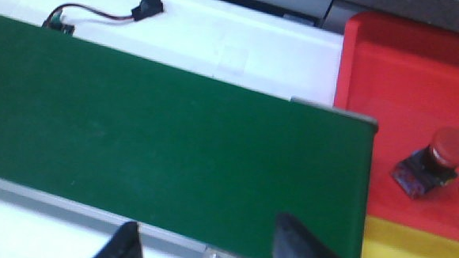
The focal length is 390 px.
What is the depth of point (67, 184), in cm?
29.4
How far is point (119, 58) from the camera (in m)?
0.349
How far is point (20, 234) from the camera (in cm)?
34.3
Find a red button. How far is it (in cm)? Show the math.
Pixel: (445, 138)
Opposite edges: (444, 127), (444, 166)
Size in pixels = 166 − 127 = 39 px
True size ≈ 3.3 cm
Depth = focal length × true size ÷ size in pixels = 390 × 3.3 ÷ 39 = 33.0 cm
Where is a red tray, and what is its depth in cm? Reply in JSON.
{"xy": [398, 78], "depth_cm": 45.3}
